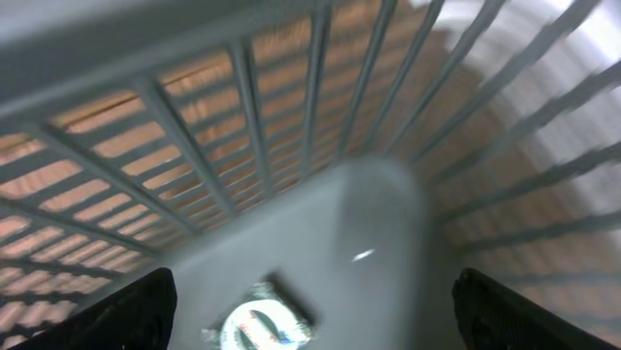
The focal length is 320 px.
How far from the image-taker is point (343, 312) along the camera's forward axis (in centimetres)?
28.7

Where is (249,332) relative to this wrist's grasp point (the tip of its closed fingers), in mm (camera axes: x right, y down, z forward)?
(-54, 101, 176)

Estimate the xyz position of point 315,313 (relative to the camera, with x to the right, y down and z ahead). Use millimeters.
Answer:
(3, 125, 285)

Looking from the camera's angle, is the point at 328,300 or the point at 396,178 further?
the point at 396,178

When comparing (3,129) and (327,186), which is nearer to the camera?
(3,129)

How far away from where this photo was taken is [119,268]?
0.25m

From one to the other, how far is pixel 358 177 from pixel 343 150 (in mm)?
51

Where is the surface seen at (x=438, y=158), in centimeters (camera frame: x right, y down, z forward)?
(11.5, -1.5, 28.9)

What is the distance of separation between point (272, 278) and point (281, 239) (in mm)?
36

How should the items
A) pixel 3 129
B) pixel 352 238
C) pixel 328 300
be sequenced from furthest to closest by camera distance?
pixel 352 238, pixel 328 300, pixel 3 129

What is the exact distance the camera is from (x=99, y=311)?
0.07 meters

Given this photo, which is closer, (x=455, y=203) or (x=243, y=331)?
(x=243, y=331)

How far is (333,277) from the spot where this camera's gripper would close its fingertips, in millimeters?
210

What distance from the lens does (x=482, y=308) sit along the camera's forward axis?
7.7 cm

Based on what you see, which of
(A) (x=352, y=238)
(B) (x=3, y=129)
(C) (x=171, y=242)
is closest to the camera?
(B) (x=3, y=129)

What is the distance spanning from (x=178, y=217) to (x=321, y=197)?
0.14 metres

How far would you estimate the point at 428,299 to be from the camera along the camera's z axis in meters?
0.29

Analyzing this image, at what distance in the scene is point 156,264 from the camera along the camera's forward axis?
0.924 feet

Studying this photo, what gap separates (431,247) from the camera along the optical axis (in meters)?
0.31

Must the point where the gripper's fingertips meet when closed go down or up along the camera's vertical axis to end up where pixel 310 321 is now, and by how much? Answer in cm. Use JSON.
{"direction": "down", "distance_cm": 9.7}

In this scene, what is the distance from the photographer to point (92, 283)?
251mm

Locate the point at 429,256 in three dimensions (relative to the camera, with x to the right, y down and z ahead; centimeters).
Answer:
(11.4, 7.9, 30.8)

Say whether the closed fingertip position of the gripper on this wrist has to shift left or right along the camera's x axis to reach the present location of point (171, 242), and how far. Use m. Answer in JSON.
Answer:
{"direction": "left", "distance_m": 0.118}

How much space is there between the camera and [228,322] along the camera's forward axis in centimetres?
27.5

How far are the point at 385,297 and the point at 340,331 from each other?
5.3cm

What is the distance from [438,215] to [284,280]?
0.533ft

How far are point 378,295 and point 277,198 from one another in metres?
0.13
